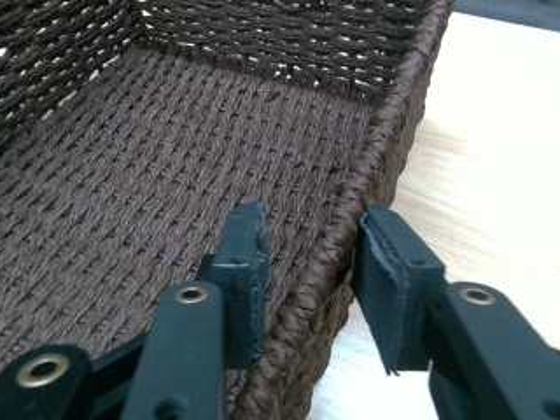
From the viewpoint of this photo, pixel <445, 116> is 11.7 in away.
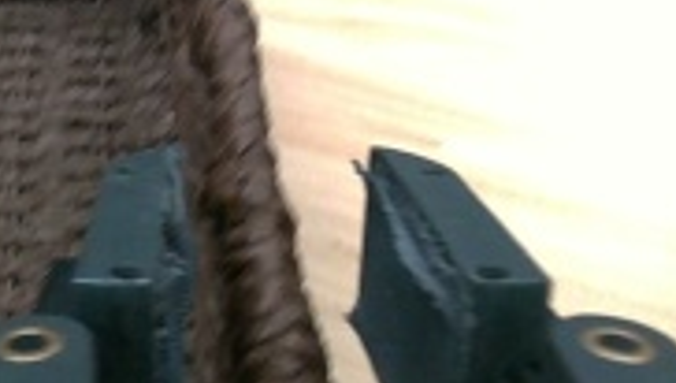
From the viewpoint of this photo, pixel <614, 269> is 10.7 in away.
